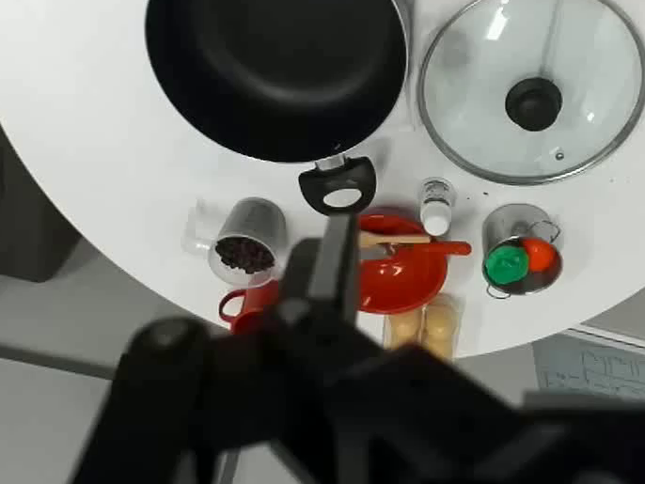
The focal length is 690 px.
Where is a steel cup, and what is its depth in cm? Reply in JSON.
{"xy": [509, 223], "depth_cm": 85.1}
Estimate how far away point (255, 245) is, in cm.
84.5
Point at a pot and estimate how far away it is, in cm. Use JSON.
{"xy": [276, 39], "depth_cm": 73.4}
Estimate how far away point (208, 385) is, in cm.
10.1
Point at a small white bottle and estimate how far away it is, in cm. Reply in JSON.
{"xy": [435, 210], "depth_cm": 80.1}
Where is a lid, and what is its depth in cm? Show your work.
Pixel: (534, 84)
Edge pixels: (430, 135), (635, 32)
Size in pixels = √((635 − 430)² + (135 − 32)²) = 229 px
Actual size ≈ 24.9 cm
Distance = focal length × actual size ÷ size in pixels = 690 × 24.9 ÷ 229 = 75.0 cm
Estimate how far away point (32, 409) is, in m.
1.264
